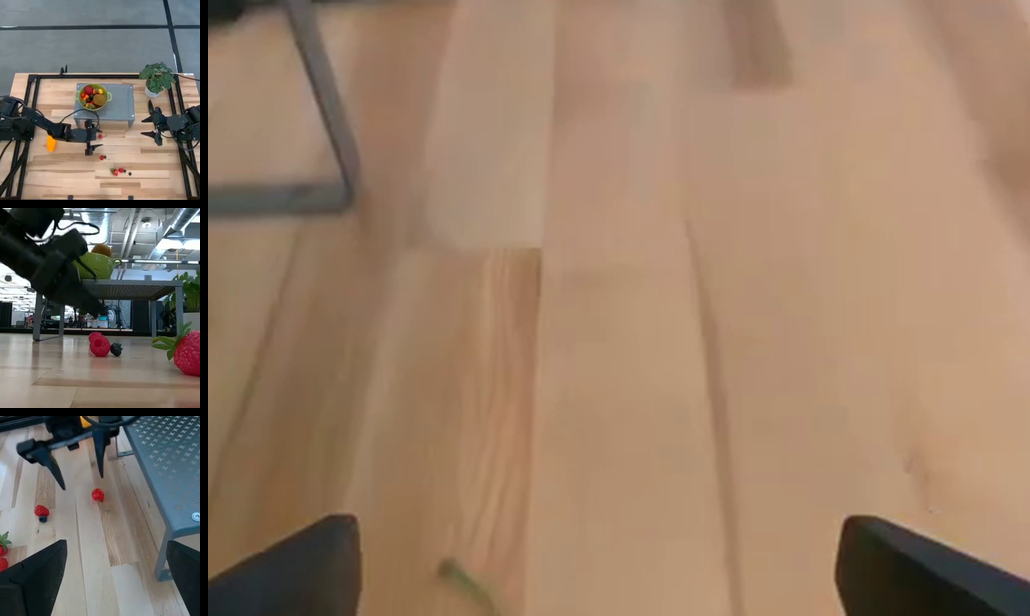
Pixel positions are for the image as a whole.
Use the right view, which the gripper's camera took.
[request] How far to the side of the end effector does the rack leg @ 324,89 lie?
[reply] 3.3 in to the left
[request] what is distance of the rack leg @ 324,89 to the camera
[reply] 10.3 in
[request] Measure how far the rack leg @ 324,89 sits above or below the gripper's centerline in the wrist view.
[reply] 2.6 in up
